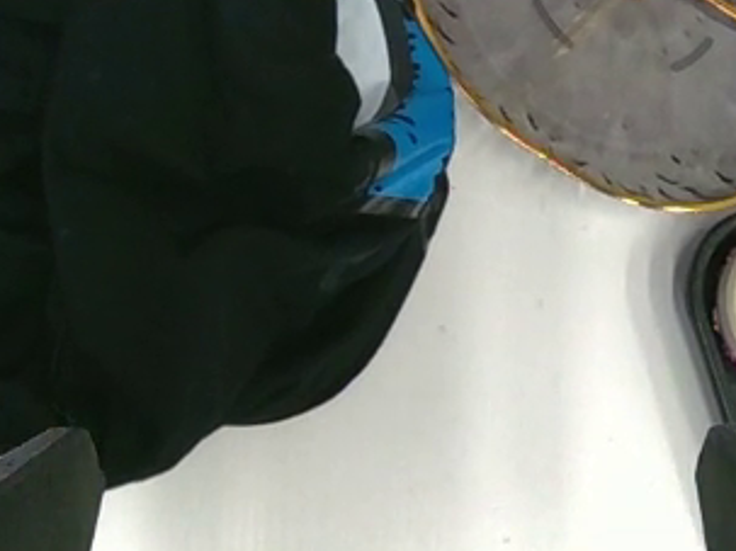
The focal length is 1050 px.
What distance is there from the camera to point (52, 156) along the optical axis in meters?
0.330

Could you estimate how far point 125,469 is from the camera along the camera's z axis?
0.339 m

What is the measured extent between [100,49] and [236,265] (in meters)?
0.079

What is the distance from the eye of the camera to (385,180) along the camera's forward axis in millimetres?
347

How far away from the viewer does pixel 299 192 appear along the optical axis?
0.329 metres

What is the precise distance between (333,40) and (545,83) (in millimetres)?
131

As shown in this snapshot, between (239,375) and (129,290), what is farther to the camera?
(239,375)

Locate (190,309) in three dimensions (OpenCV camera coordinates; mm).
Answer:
(-55, 11, 329)

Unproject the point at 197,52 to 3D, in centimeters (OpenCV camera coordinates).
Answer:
(-5.2, -6.8, 32.8)

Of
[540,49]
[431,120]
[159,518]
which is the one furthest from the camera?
[540,49]

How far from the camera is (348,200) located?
33.5cm

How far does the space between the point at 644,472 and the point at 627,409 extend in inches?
1.06

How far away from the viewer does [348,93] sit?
0.323 metres

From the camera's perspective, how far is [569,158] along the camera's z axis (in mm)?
431

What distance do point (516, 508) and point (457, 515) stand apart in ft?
0.080

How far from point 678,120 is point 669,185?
0.132 feet

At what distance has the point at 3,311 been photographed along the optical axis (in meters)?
0.342

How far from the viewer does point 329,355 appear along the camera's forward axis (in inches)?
15.00

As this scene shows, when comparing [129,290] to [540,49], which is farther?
[540,49]

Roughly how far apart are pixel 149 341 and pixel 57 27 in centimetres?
10.8

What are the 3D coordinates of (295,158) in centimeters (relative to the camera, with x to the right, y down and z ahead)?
(-2.2, -3.5, 32.0)

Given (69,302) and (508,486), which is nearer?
(69,302)

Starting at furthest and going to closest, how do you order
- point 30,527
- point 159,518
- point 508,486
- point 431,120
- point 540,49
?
point 540,49 → point 508,486 → point 159,518 → point 431,120 → point 30,527
